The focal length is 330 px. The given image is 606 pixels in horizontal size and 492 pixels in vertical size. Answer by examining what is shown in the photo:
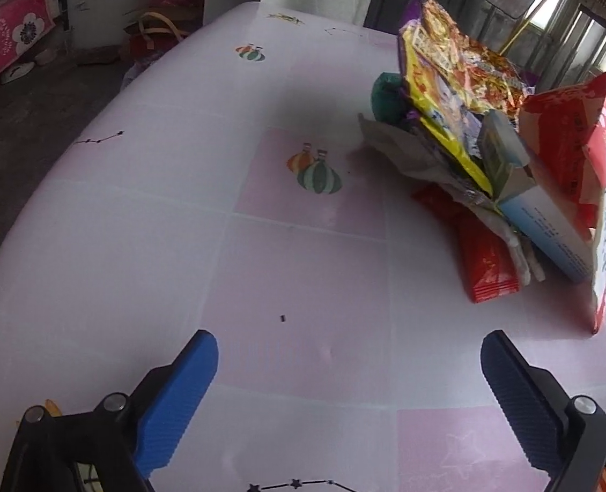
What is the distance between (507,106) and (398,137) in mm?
125

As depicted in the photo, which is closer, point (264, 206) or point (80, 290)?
point (80, 290)

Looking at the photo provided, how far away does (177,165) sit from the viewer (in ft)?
0.66

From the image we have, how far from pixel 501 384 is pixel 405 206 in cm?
15.0

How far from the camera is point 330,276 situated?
17.2 cm

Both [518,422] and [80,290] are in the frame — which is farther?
[80,290]

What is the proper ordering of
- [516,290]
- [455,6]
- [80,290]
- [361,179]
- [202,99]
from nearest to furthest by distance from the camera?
[80,290]
[516,290]
[361,179]
[202,99]
[455,6]

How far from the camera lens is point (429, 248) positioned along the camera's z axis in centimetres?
19.4

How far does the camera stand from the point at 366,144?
0.824 feet

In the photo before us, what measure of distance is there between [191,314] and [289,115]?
0.18 meters

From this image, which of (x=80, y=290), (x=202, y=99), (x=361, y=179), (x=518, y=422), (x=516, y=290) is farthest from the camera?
(x=202, y=99)

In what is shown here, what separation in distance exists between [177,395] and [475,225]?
0.19 metres

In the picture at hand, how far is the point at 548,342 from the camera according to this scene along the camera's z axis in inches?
6.38

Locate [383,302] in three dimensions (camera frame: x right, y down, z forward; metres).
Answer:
(0.042, 0.030, 0.168)

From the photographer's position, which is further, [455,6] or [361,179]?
[455,6]

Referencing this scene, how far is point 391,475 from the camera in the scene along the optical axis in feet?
0.37

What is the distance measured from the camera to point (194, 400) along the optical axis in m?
0.09

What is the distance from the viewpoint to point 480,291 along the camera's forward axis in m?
0.17

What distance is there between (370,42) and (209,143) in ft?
1.22

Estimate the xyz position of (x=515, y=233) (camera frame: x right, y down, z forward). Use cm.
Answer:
(13.0, -0.7, 17.2)

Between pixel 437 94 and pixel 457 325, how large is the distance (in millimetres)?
148

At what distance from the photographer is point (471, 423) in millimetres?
129

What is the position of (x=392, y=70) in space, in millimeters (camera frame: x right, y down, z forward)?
(110, -229, 371)
